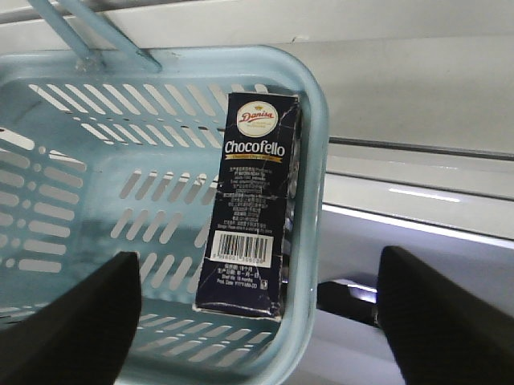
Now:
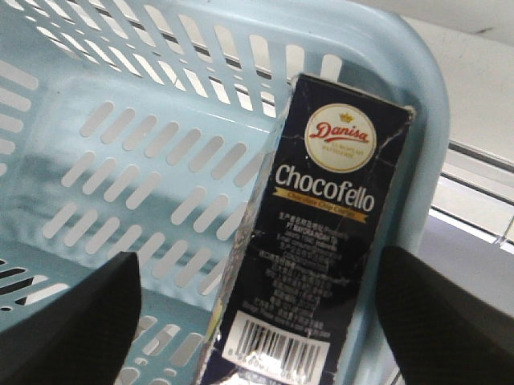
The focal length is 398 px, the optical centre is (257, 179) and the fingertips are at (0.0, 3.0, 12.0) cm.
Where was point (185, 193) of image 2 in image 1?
[202, 222]
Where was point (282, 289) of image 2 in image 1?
[238, 210]
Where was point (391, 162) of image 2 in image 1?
[290, 126]
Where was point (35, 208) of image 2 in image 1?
[94, 259]
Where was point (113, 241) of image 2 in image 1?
[154, 271]
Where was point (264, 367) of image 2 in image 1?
[235, 258]
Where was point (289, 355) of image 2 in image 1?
[248, 247]
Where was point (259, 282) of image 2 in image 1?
[225, 211]
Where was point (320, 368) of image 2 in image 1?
[269, 253]
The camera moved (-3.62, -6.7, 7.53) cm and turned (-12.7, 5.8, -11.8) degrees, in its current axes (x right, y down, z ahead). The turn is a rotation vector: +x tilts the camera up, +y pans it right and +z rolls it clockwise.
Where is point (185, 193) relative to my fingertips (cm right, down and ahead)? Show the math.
Same point in image 1: (202, 222)
Lens distortion: small
Corrected for the turn = (202, 222) rotated by (12.7, -5.8, 11.8) degrees = (161, 117)
Disparity in y = 117 - 193 = -76 px
Pixels from centre = 117 - 179 = -62 px
Depth = (focal length * move down - pixels from centre * move ahead) / disparity = (398 * (-6.7) - (-62) * 7.53) / (-76) = (-2666.6 - (-466.86)) / (-76) = -2199.74 / (-76) = 28.9 cm
Right of the camera = (x - centre x) * depth / focal length = (185 - 257) * 28.9 / 398 = -5.2 cm
Down from the camera = (y - centre y) * depth / focal length = (193 - 179) * 28.9 / 398 = 1.0 cm
Offset = (right, down, depth) - fingertips = (-5.2, 1.0, 28.9) - (0.0, 3.0, 12.0) = (-5.2, -2.0, 16.9) cm
Between the fingers? no
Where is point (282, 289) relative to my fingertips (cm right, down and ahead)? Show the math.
Same point in image 1: (238, 210)
Lens distortion: small
Corrected for the turn = (238, 210) rotated by (12.7, -5.8, 11.8) degrees = (200, 113)
Disparity in y = 113 - 289 = -176 px
Pixels from centre = 113 - 179 = -66 px
Depth = (focal length * move down - pixels from centre * move ahead) / disparity = (398 * (-6.7) - (-66) * 7.53) / (-176) = (-2666.6 - (-496.98)) / (-176) = -2169.62 / (-176) = 12.3 cm
Right of the camera = (x - centre x) * depth / focal length = (282 - 257) * 12.3 / 398 = 0.8 cm
Down from the camera = (y - centre y) * depth / focal length = (289 - 179) * 12.3 / 398 = 3.4 cm
Offset = (right, down, depth) - fingertips = (0.8, 3.4, 12.3) - (0.0, 3.0, 12.0) = (0.8, 0.4, 0.3) cm
Between the fingers? yes
